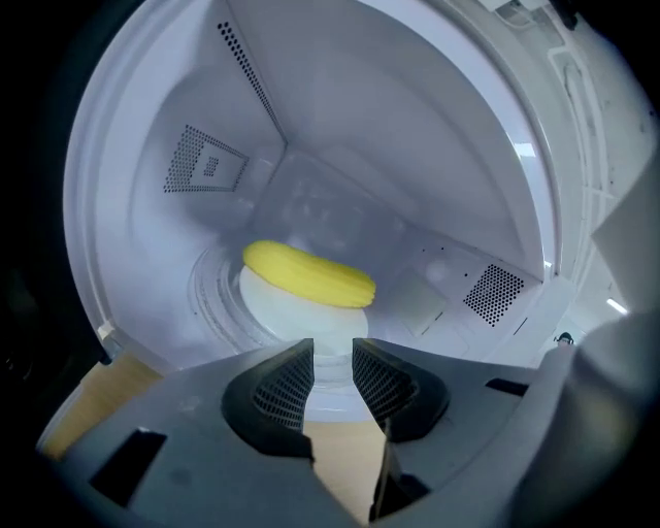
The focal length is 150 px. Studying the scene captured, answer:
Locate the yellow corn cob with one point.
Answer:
[308,275]

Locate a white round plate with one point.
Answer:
(271,304)

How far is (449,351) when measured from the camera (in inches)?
5.08

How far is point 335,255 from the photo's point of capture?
0.279 meters
